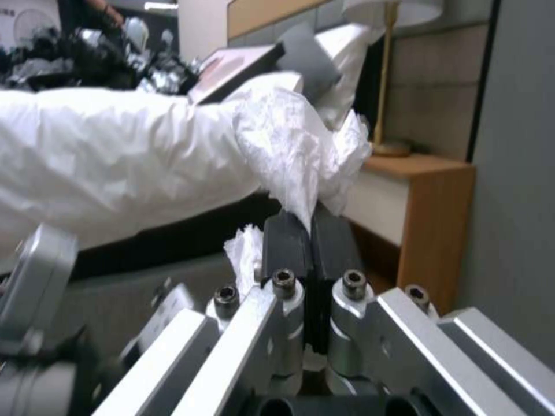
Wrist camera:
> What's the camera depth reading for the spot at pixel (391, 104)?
120.3 centimeters or so.
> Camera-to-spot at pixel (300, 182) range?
Roughly 13.2 centimeters.
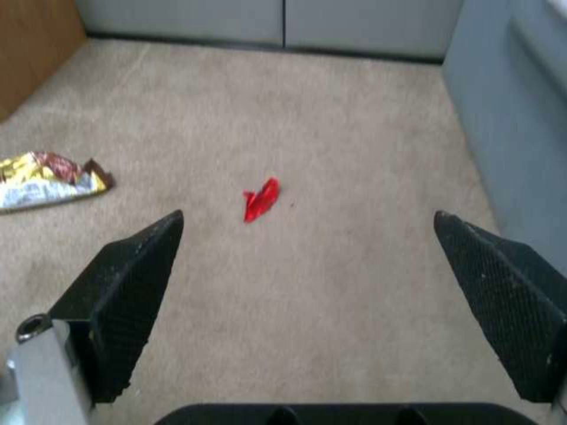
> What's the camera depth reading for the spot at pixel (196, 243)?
46.1 centimeters or so.
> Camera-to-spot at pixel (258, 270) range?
Roughly 43.8 centimeters.
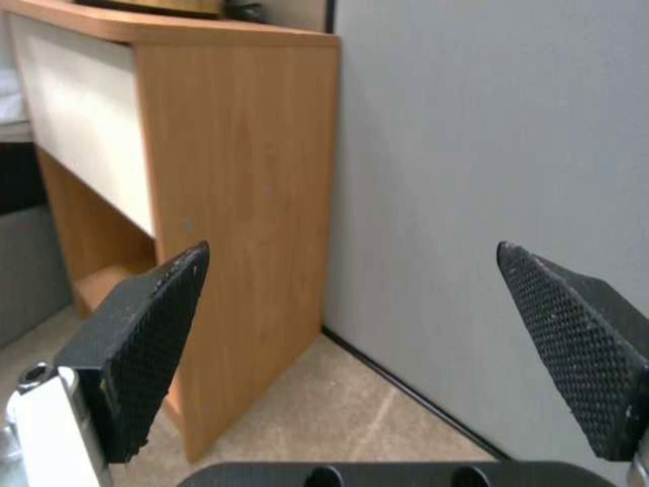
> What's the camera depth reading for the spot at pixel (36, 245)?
61.6 centimeters or so.
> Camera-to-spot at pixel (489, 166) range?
Roughly 46.6 centimeters.
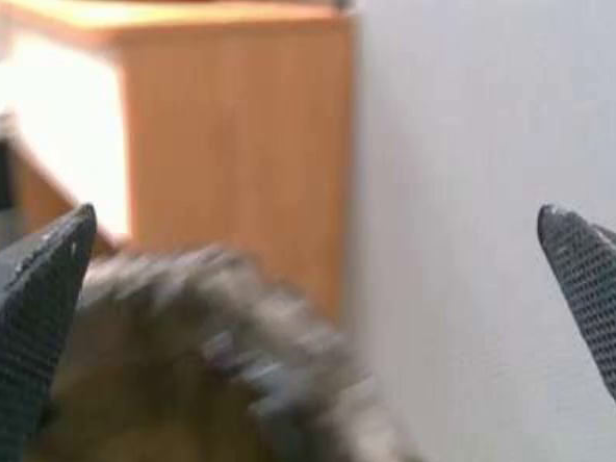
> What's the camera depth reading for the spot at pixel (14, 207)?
76.8 centimeters or so.
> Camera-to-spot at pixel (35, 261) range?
Roughly 9.2 centimeters.
